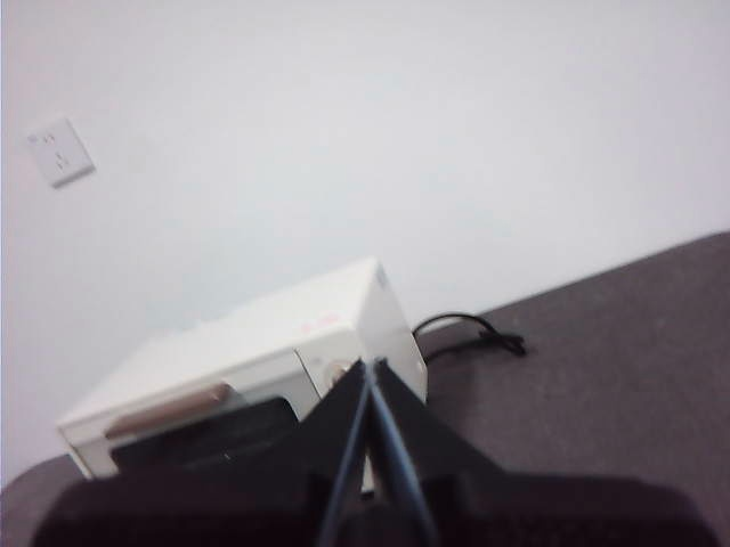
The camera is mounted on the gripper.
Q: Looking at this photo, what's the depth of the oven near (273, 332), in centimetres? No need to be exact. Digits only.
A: 55
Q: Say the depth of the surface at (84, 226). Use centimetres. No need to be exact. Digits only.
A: 88
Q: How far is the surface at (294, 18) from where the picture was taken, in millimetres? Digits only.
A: 752
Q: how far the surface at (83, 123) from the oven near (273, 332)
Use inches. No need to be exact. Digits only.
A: 21
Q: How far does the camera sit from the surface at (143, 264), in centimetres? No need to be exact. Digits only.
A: 89
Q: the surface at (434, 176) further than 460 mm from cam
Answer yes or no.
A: Yes
